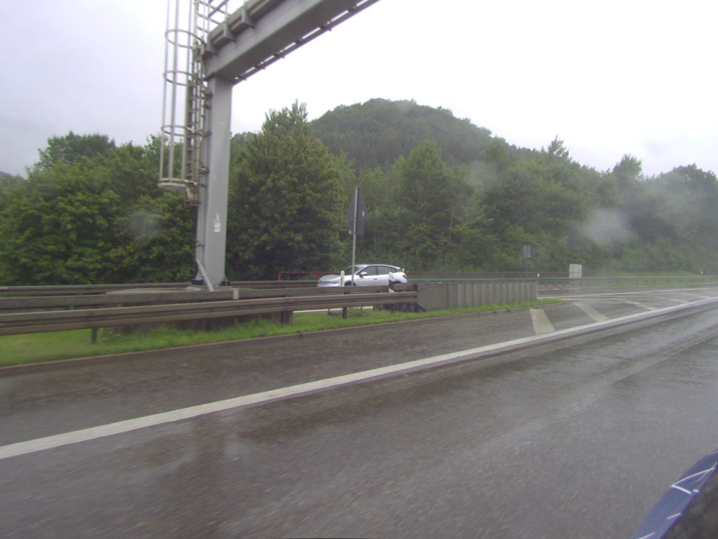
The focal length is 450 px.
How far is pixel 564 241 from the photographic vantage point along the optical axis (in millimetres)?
45337

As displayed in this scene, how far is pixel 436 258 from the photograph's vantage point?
159 ft

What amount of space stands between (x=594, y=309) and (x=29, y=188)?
27.1 m

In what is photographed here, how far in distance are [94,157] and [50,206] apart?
494cm

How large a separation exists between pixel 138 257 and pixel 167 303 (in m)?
15.3

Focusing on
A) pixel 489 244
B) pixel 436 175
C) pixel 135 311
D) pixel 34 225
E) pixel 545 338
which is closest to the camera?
pixel 135 311

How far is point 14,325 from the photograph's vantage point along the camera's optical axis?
249 inches

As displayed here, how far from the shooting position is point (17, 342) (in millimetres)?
7975

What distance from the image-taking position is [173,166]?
385 inches

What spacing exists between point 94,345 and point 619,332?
10938 millimetres

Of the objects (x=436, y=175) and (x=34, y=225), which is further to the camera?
(x=436, y=175)

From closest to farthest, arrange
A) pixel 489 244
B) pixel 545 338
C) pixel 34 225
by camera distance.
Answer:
1. pixel 545 338
2. pixel 34 225
3. pixel 489 244

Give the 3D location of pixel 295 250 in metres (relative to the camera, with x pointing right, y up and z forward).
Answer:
(-3.64, 1.05, 25.46)

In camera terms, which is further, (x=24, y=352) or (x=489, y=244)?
(x=489, y=244)

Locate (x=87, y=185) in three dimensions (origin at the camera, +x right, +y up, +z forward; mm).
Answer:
(-14066, 4197, 22091)

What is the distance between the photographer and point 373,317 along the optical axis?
11.5m

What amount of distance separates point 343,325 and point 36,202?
19.0 meters

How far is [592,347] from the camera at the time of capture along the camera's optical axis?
28.1 feet

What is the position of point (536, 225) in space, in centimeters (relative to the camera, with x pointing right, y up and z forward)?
(1847, 440, 4808)

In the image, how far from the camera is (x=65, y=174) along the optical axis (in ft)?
72.3

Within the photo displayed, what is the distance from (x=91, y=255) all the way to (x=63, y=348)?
17.3m

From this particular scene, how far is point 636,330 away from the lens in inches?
441

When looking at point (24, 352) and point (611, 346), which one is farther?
point (611, 346)
